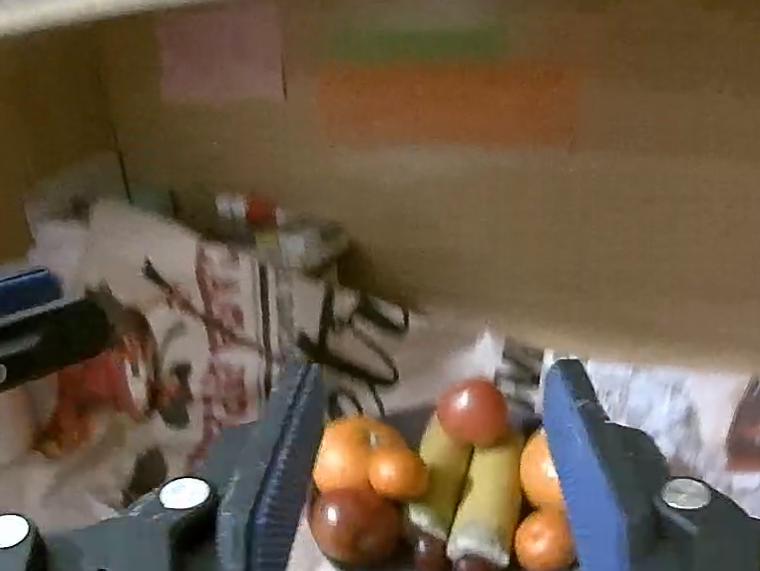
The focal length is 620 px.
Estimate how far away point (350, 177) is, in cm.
50.8
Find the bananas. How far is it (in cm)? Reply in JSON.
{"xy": [475, 497], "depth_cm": 34.1}
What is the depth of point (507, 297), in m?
0.494
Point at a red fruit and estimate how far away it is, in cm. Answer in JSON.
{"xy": [472, 411], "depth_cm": 37.1}
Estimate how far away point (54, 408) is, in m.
0.461
